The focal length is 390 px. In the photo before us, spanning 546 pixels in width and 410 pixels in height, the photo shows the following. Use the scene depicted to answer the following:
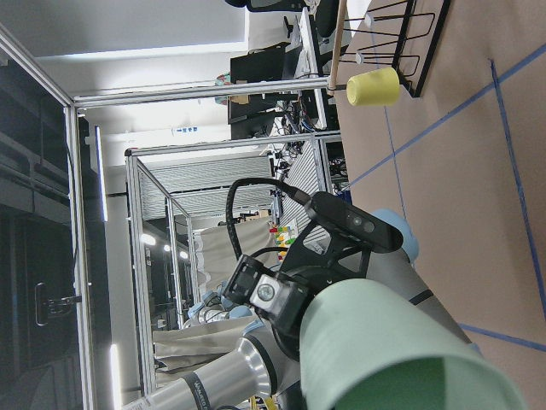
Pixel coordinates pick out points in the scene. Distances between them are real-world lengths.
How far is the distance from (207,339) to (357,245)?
1574 mm

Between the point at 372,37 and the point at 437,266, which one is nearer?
the point at 437,266

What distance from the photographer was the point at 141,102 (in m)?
1.337

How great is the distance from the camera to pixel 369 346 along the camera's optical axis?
0.149m

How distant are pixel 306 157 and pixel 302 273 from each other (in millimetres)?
1895

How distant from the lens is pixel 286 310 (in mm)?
236

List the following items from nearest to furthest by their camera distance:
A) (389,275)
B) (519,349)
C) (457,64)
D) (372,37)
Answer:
(389,275)
(519,349)
(457,64)
(372,37)

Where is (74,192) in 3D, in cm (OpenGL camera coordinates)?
(-64.5, 3.6, -127.5)

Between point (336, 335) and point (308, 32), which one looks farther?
point (308, 32)

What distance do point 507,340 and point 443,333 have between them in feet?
2.002

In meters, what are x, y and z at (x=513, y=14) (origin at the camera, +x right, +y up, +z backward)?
(0.335, 0.266, -0.550)

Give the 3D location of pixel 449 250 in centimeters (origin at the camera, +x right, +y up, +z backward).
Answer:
(35.5, -9.5, -80.1)

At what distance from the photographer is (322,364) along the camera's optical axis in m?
0.161

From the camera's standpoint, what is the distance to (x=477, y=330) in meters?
0.735

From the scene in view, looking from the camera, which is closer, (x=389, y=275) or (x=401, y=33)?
(x=389, y=275)

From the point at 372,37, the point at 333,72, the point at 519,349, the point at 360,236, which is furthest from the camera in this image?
the point at 372,37

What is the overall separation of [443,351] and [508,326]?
0.612m

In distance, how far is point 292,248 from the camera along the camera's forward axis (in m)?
0.362

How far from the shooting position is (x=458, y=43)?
682 mm

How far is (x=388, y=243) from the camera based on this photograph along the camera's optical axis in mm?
347

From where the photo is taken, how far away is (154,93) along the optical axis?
132.7 cm

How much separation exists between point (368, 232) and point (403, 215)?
0.695 metres

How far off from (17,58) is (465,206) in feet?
3.748
